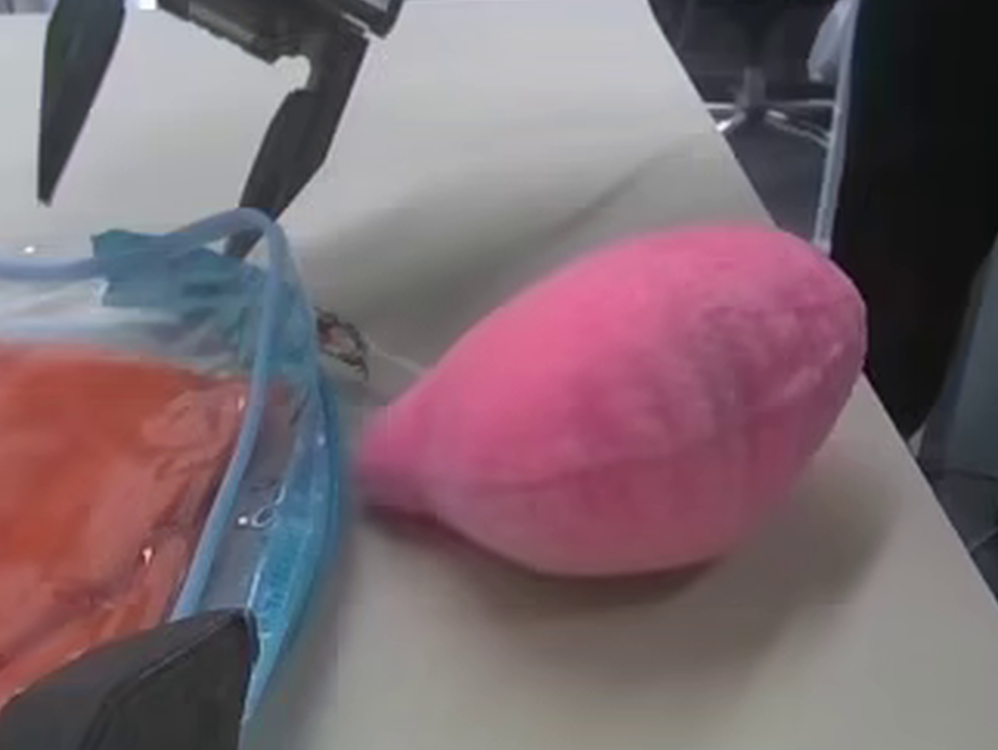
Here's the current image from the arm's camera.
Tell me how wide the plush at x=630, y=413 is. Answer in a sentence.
The real width of the plush at x=630, y=413 is roughly 8.3 cm.

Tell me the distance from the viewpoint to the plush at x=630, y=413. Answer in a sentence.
The plush at x=630, y=413 lies at roughly 20.4 cm from the camera.

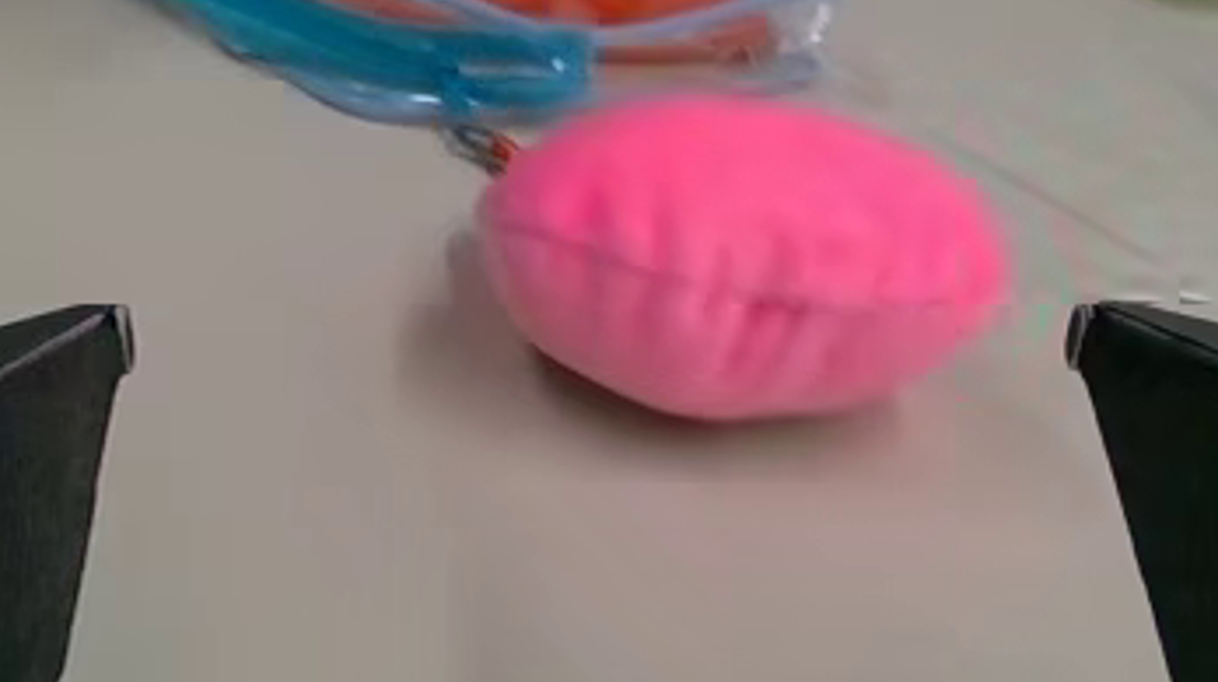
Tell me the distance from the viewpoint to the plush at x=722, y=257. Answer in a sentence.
The plush at x=722, y=257 lies at roughly 22.6 cm from the camera.

